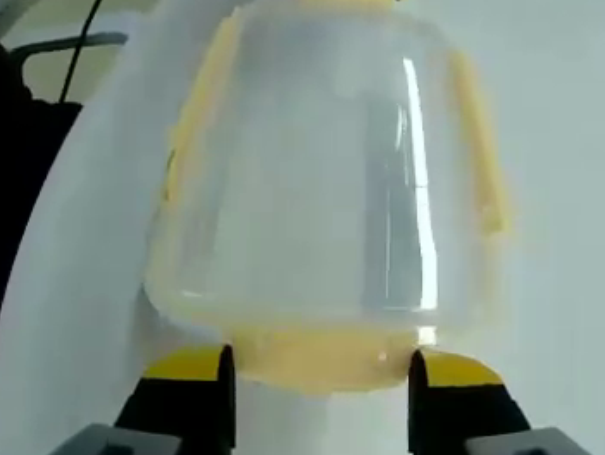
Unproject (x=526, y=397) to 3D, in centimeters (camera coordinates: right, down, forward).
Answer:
(13.3, 10.8, 17.3)

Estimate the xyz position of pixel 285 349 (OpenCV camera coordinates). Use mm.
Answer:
(-6, 43, 124)

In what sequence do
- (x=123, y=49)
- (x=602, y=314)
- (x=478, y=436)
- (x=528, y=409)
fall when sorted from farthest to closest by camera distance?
(x=123, y=49)
(x=602, y=314)
(x=528, y=409)
(x=478, y=436)

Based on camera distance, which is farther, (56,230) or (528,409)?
(56,230)

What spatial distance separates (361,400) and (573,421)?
14.9 cm

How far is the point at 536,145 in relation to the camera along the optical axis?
25.7 cm

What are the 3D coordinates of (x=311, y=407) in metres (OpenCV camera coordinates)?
(0.004, 0.095, 0.174)

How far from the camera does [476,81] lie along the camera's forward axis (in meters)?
0.286

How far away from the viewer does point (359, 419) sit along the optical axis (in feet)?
0.563

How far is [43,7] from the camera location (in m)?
1.662

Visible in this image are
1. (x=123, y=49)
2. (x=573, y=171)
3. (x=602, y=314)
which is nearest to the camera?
(x=602, y=314)

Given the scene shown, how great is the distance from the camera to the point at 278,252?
0.206 metres

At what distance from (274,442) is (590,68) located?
52.5 cm

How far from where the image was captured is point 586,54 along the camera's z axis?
13.53 inches

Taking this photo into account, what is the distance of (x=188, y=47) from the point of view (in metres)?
0.287

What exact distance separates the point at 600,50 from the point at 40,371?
0.724m

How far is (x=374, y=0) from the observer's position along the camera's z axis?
0.205 metres

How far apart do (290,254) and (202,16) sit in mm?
265

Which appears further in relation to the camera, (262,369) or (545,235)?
(545,235)

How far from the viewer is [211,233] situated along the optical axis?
209mm

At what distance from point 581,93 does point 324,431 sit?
416mm

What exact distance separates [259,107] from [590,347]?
0.289m

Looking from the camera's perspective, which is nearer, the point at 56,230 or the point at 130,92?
the point at 56,230
